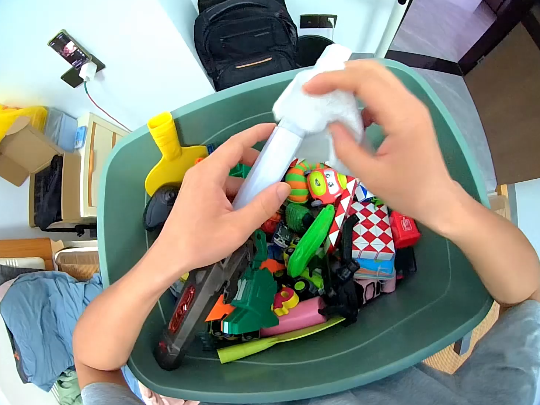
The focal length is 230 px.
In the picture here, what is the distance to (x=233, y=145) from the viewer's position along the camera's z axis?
0.17 meters

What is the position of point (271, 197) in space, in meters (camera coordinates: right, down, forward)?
(0.001, -0.004, 0.176)

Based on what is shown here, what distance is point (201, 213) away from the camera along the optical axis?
157 mm

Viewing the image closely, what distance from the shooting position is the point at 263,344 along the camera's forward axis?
28.5 cm

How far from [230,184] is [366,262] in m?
0.30

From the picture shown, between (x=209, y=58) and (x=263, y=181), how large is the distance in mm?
674

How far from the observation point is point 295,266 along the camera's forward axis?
0.33m

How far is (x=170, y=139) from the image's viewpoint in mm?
269

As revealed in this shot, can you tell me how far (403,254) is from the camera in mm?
379

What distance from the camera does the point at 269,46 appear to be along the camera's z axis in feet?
2.02

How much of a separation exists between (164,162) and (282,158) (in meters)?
0.21

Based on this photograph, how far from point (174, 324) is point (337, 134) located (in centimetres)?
25.7

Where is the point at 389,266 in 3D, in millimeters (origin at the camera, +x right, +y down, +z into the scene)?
(215, 112, 355)

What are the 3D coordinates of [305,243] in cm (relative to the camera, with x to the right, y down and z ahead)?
(5.3, 6.1, 33.3)

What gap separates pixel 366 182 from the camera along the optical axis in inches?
6.10

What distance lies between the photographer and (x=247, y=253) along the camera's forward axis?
192 millimetres
